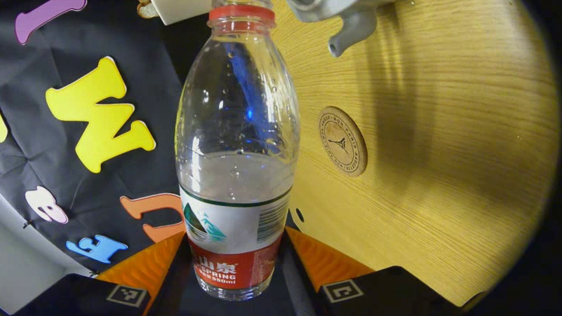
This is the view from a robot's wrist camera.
How far from the camera would you say the spot at pixel 328,269 is? Tell me briefly.
Answer: The spot at pixel 328,269 sits about 0.097 m away.
Estimate the true distance between the spot at pixel 136,294 and the spot at pixel 306,67. Tell me briefly.
Answer: Around 0.337 m.
i need the depth for the spot at pixel 198,69
Tell me briefly.
Answer: The spot at pixel 198,69 sits about 0.081 m away.
Camera-to-spot at pixel 351,200 range? Tell me briefly.
Answer: That's 0.372 m.
